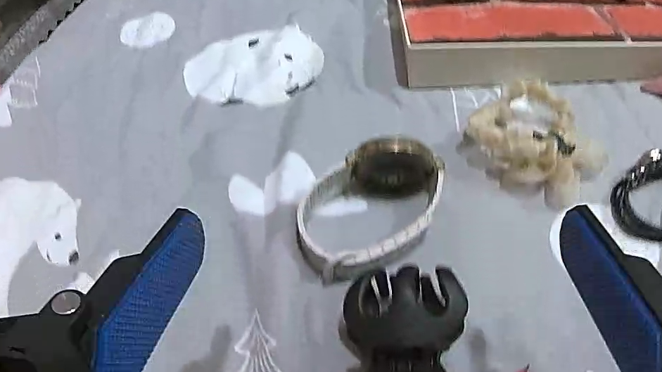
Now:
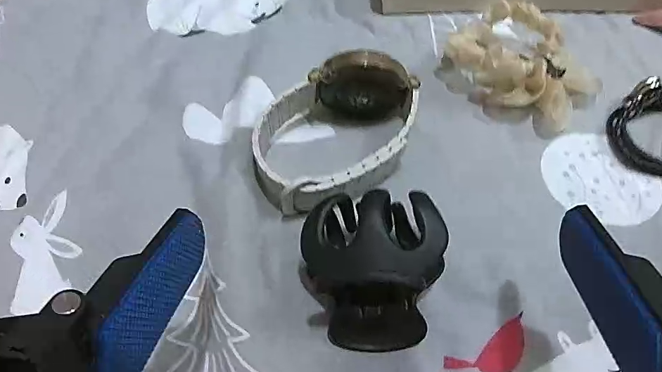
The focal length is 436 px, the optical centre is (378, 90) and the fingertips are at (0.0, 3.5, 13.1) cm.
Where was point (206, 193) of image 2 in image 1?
[254, 261]
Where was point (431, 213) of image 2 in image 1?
[454, 285]
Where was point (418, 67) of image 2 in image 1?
[442, 144]
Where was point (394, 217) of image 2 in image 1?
[422, 287]
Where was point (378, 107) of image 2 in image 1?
[407, 184]
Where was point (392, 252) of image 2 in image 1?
[421, 317]
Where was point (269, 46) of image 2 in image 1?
[305, 121]
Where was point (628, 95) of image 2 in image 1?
[632, 166]
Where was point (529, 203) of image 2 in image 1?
[538, 270]
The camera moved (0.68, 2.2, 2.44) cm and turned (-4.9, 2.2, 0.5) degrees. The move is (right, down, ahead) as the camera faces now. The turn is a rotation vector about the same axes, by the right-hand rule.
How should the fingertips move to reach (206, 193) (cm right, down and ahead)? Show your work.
In image 1: (254, 261)
Lens distortion: large, but it mostly cancels out here
Without the rotation = (254, 261) rotated by (4.9, -2.2, -0.5) degrees = (241, 222)
Disparity in x = 241 − 206 = 35 px
Pixels from centre = 241 − 378 = -137 px
Depth = (focal length × move right − pixels from centre × move ahead) ÷ disparity = (436 × 0.68 − (-137) × 2.44) ÷ 35 = (296.48 − (-334.28)) ÷ 35 = 630.76 ÷ 35 = 18.0 cm
Right of the camera ≈ -7.7 cm
Down from the camera ≈ 4.6 cm
From the fingertips = (right, down, depth) − fingertips = (-7.7, 4.6, 18.0) − (0.0, 3.5, 13.1) = (-7.7, 1.1, 4.9) cm
Between the fingers? no
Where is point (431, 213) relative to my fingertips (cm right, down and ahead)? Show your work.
In image 1: (454, 285)
Lens distortion: too large to triangulate
Depth by eye ≈ 13.6 cm
Right of the camera ≈ 1.7 cm
Down from the camera ≈ 4.0 cm
From the fingertips = (right, down, depth) − fingertips = (1.7, 4.0, 13.6) − (0.0, 3.5, 13.1) = (1.7, 0.5, 0.5) cm
Between the fingers? yes
